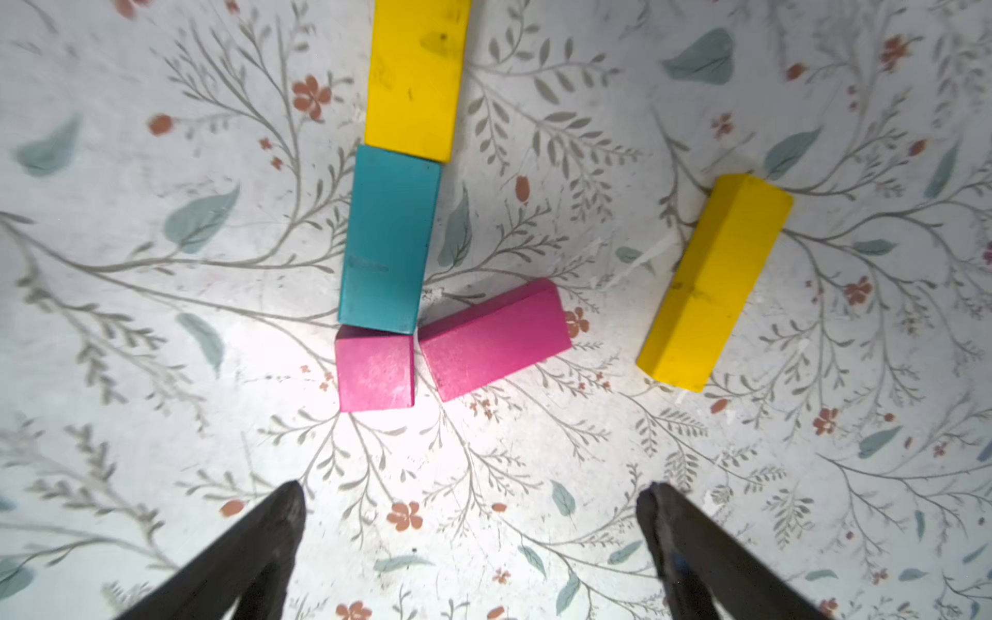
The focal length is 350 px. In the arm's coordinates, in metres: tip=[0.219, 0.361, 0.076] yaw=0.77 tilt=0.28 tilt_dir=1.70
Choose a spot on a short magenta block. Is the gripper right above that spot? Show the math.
Short magenta block: at (483, 343)
Spot straight below the gripper: (463, 403)
Gap right in the image ≈ 0.008 m
Gap up in the image ≈ 0.024 m
Image right, in the arm's axes = (cos(yaw), sin(yaw)) = (cos(0.77), sin(0.77)) = (0.718, 0.696)
Image up, in the arm's axes = (-sin(yaw), cos(yaw)) = (-0.696, 0.718)
Move = gap right × image right + gap up × image up = 0.008 × (0.718, 0.696) + 0.024 × (-0.696, 0.718) = (-0.011, 0.023) m
New position = tip + move = (0.219, 0.361) + (-0.011, 0.023) = (0.208, 0.384) m
Length of the move = √((-0.011)² + 0.023²) = 0.025 m
Lined up (within 0.02 m)? 0.025 ≥ 0.02, so no
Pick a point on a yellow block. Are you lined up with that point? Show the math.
Yellow block: at (745, 214)
Spot straight below the gripper: (463, 403)
Gap right in the image ≈ 0.121 m
Gap up in the image ≈ 0.073 m
Image right, in the arm's axes = (cos(yaw), sin(yaw)) = (cos(0.77), sin(0.77)) = (0.718, 0.696)
Image up, in the arm's axes = (-sin(yaw), cos(yaw)) = (-0.696, 0.718)
Move = gap right × image right + gap up × image up = 0.121 × (0.718, 0.696) + 0.073 × (-0.696, 0.718) = (0.036, 0.137) m
New position = tip + move = (0.219, 0.361) + (0.036, 0.137) = (0.255, 0.498) m
Length of the move = √(0.036² + 0.137²) = 0.142 m
Lined up (within 0.02 m)? 0.142 ≥ 0.02, so no
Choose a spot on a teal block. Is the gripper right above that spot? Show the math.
Teal block: at (394, 195)
Spot straight below the gripper: (463, 403)
Gap right in the image ≈ -0.024 m
Gap up in the image ≈ 0.077 m
Image right, in the arm's axes = (cos(yaw), sin(yaw)) = (cos(0.77), sin(0.77)) = (0.718, 0.696)
Image up, in the arm's axes = (-sin(yaw), cos(yaw)) = (-0.696, 0.718)
Move = gap right × image right + gap up × image up = -0.024 × (0.718, 0.696) + 0.077 × (-0.696, 0.718) = (-0.071, 0.039) m
New position = tip + move = (0.219, 0.361) + (-0.071, 0.039) = (0.148, 0.400) m
Length of the move = √((-0.071)² + 0.039²) = 0.081 m
Lined up (within 0.02 m)? 0.081 ≥ 0.02, so no
